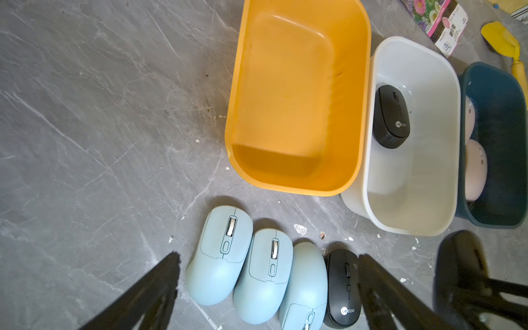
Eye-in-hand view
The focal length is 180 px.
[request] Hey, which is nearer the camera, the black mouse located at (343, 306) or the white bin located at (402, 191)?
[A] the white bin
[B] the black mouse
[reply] B
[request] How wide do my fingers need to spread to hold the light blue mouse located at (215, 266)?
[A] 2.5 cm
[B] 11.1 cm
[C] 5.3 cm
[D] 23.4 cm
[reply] C
